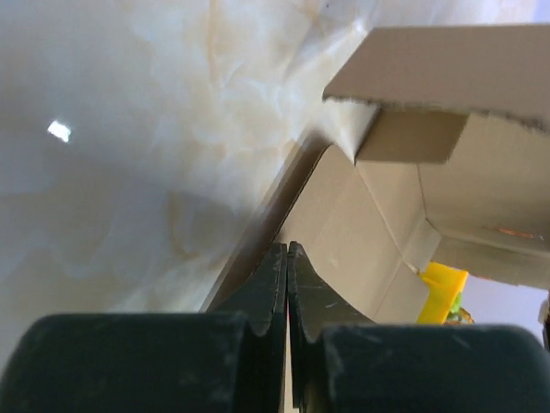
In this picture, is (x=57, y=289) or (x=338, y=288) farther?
(x=338, y=288)

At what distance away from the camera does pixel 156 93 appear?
3.64 inches

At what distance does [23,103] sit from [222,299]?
10.4cm

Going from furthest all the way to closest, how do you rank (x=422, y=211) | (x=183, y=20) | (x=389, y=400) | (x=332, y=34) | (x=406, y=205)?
(x=422, y=211), (x=406, y=205), (x=332, y=34), (x=183, y=20), (x=389, y=400)

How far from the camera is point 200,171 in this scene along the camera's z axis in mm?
114

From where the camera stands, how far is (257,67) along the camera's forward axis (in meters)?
0.117

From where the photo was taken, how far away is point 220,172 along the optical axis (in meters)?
0.122

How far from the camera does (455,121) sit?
17.1 cm

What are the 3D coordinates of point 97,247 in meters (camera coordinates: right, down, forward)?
(-0.047, 0.011, 0.096)

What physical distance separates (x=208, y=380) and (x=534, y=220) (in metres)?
0.385

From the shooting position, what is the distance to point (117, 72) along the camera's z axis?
82 millimetres

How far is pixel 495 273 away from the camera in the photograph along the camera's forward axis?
0.467 metres

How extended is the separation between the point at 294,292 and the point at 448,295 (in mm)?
495

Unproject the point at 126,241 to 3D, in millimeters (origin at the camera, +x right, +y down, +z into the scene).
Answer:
(-42, 10, 103)

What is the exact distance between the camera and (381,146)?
0.639 feet

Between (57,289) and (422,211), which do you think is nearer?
(57,289)

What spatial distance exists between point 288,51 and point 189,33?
43mm

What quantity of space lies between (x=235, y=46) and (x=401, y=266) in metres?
0.351

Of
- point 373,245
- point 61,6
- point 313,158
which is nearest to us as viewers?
point 61,6

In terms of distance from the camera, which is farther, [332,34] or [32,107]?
[332,34]

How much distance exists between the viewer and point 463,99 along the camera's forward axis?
10.6 cm

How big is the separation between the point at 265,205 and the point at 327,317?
0.116m

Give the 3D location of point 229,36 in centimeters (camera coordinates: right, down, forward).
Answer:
(-1.3, -4.8, 10.3)
